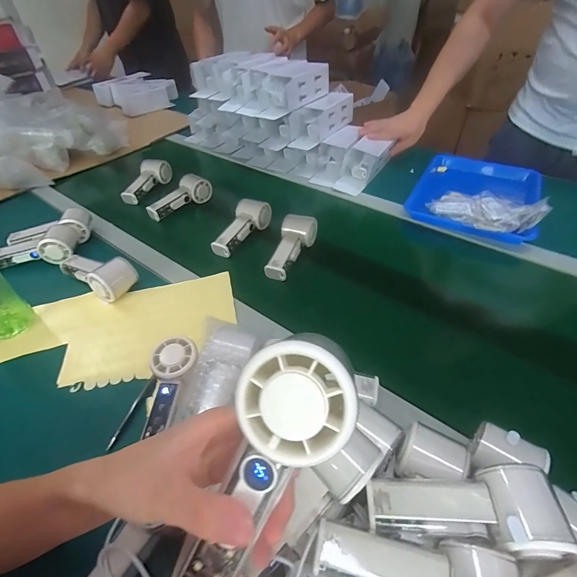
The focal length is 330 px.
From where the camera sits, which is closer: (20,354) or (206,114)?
(20,354)

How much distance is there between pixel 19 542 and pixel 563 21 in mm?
1223

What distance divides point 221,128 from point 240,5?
0.481 metres

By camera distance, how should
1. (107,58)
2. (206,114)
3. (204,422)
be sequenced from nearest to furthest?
(204,422), (206,114), (107,58)

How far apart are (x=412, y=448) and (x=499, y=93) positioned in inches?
99.83

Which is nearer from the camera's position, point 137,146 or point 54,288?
point 54,288

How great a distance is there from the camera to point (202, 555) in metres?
0.174

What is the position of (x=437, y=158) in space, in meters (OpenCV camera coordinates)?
(0.394, -0.345, 0.869)

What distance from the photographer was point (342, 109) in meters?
0.893

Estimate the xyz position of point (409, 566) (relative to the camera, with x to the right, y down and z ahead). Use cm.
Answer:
(9.4, 21.6, 25.5)

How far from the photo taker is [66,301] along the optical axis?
56.9 cm

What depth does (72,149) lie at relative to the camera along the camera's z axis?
3.074ft

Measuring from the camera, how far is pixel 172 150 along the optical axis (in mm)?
1125

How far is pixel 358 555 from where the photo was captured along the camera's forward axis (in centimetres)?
26.3

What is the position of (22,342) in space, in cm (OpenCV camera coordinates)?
(-42.0, 8.6, 51.7)

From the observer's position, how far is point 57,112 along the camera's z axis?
3.032 feet

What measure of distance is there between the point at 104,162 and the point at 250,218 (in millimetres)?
624

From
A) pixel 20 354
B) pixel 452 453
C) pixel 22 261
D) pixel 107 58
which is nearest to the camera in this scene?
pixel 452 453

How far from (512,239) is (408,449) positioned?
1.637ft

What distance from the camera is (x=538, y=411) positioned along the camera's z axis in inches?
24.52

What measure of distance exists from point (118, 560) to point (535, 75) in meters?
1.205

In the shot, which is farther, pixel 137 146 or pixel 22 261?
pixel 137 146

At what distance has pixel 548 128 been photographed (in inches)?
32.45
